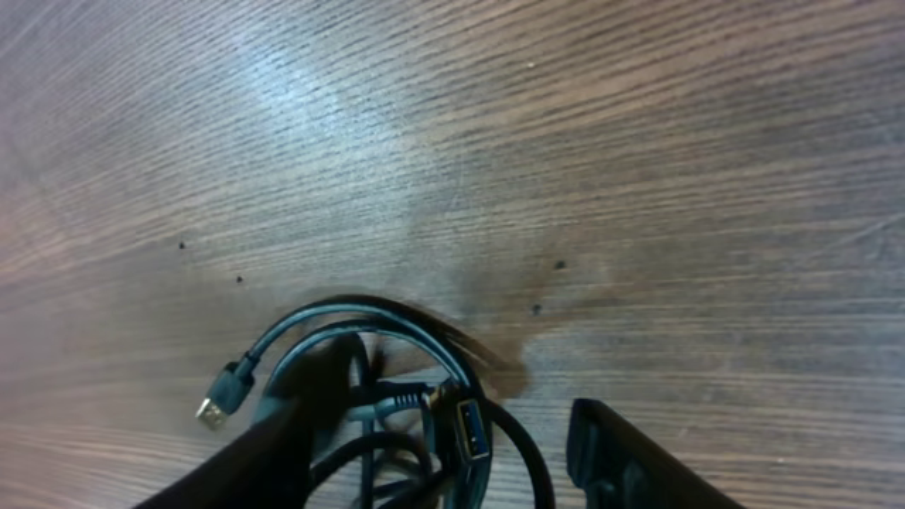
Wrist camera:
(1) Does the blue socket seen at x=477, y=434 lie left or right of the jaws?
Solution: right
(2) Looking at the wrist camera feed, what's the up/down separation between the blue socket seen at x=477, y=434 and the gripper's pointing line? (Unit: centimetres)
Solution: down by 5.2
(3) The distance from the gripper fingertips to the USB plug seen at x=219, y=405 is what? (Unit: centimetres) Digits only.
Solution: 18.2
(4) The blue socket seen at x=477, y=434: still ahead of the fingertips after they advance 6.6 cm in the direction they face?
Solution: No
